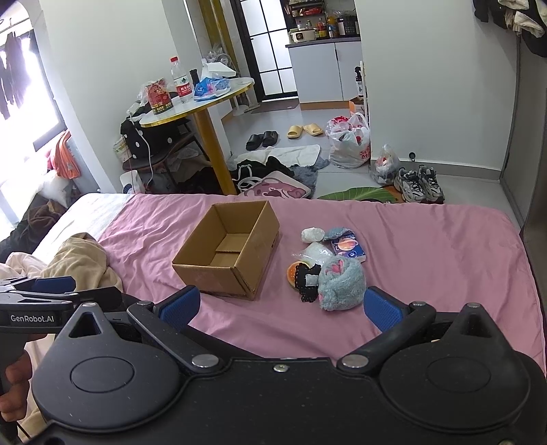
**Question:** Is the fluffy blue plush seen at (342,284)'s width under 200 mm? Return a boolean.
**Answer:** true

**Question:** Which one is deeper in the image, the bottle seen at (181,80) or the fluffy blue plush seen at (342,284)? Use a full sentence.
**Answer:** Of the pair the fluffy blue plush seen at (342,284) and the bottle seen at (181,80), the one farther out is the bottle.

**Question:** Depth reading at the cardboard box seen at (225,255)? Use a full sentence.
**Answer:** From the viewpoint of this photo, the cardboard box seen at (225,255) is 592 mm away.

